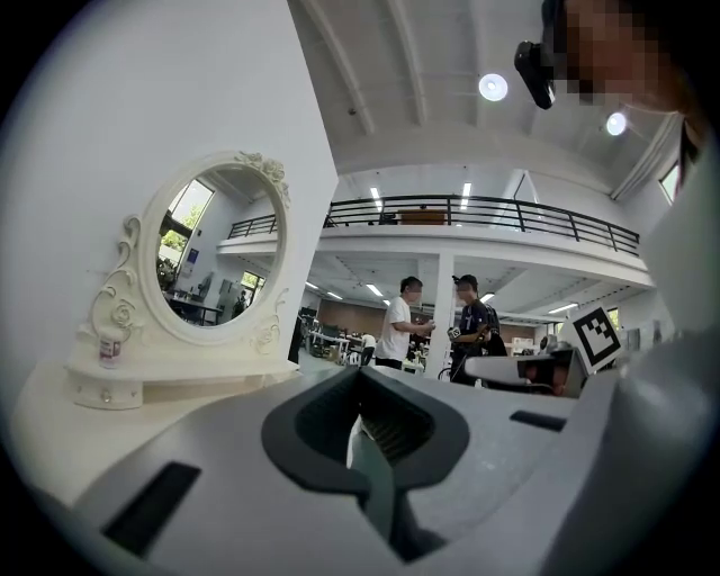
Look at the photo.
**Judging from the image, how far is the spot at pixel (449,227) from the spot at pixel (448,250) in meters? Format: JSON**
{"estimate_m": 0.38}

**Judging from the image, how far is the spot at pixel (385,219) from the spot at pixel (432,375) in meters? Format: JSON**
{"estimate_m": 2.76}

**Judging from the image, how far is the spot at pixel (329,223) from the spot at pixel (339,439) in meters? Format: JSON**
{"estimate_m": 3.93}

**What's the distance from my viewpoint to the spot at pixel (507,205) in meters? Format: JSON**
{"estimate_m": 2.52}

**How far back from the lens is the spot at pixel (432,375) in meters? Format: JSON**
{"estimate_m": 2.05}

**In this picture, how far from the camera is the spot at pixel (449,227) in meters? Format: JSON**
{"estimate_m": 2.43}

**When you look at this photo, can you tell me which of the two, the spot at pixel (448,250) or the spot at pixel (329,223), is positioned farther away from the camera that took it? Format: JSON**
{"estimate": "spot at pixel (329,223)"}

